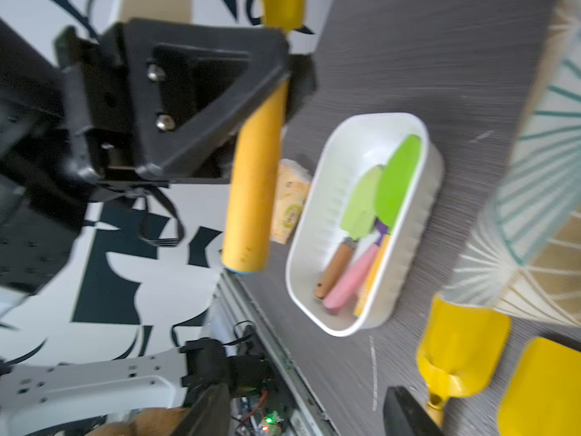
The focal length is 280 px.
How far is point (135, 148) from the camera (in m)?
0.137
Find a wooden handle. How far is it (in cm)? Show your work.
Position in the image: (344, 252)
Edge pixels: (317, 297), (349, 245)
Span in the image = √((349 - 317)² + (297 - 245)²) = 61 px
Actual span ≈ 8.1 cm
Depth = focal length × actual span / span in the image = 280 × 8.1 / 61 = 37.2 cm
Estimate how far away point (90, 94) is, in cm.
12.6
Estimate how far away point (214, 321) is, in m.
0.748
